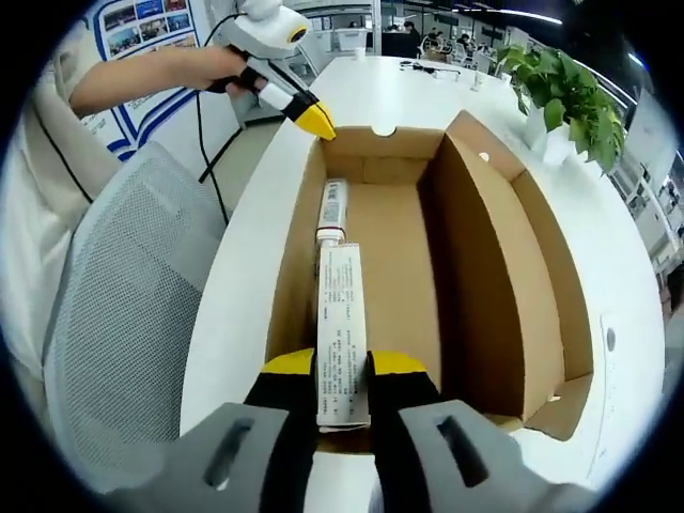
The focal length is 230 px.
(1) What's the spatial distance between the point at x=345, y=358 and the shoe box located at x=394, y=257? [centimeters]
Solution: Around 14.7 cm, point to point.
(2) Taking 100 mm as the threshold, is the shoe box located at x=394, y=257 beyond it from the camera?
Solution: Yes.
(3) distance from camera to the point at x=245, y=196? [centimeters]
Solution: 31.2 cm or so.
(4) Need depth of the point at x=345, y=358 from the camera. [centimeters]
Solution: That's 10.9 cm.
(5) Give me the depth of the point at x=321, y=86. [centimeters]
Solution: Roughly 60.9 cm.
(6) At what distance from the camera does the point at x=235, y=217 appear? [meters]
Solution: Approximately 0.290 m.
